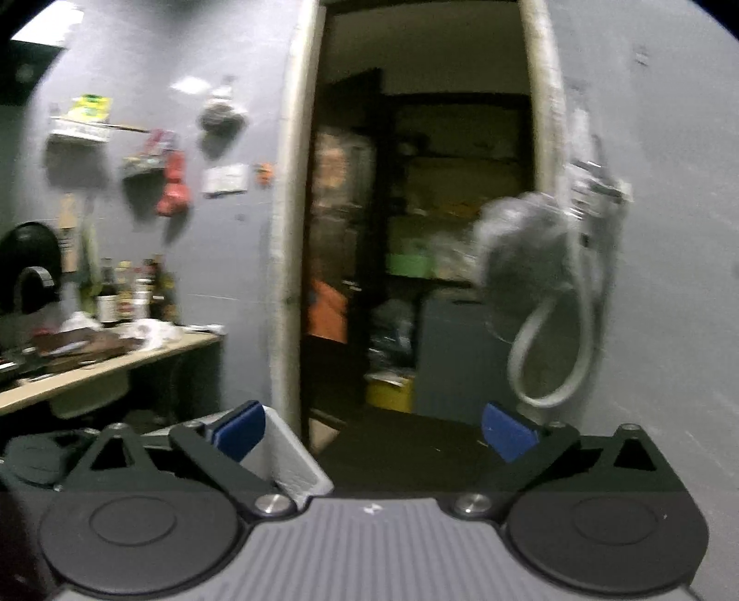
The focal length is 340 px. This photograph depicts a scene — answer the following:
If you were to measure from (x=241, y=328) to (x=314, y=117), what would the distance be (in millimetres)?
738

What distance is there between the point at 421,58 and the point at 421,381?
6.460 ft

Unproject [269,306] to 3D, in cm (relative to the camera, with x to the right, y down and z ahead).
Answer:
(-31.8, -5.2, 101.5)

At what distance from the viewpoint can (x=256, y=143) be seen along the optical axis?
944 millimetres

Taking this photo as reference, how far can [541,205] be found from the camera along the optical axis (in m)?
0.59

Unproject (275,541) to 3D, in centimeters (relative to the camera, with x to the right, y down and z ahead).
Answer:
(-1.6, 3.5, 4.5)

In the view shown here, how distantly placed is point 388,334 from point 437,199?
89.5 cm

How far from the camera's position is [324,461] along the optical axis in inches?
18.65

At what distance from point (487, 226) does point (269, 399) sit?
840 millimetres

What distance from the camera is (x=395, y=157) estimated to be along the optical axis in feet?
6.73

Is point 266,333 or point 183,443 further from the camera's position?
point 266,333

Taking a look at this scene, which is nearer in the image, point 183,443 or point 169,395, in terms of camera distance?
point 183,443

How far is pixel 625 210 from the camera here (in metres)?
0.52

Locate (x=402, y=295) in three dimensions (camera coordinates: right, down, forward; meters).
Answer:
(0.173, -0.178, 2.163)

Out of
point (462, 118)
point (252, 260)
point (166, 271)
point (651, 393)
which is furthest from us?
point (462, 118)

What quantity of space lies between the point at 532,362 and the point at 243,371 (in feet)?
2.92

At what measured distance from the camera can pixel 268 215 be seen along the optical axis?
3.189ft

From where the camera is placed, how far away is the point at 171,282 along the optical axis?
113.0 cm

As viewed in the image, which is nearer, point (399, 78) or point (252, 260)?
point (252, 260)

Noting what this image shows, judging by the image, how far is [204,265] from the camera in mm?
1077

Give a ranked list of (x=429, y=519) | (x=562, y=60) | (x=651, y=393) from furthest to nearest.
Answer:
(x=562, y=60)
(x=651, y=393)
(x=429, y=519)

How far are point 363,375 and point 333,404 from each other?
27.0 centimetres

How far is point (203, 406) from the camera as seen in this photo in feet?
3.88
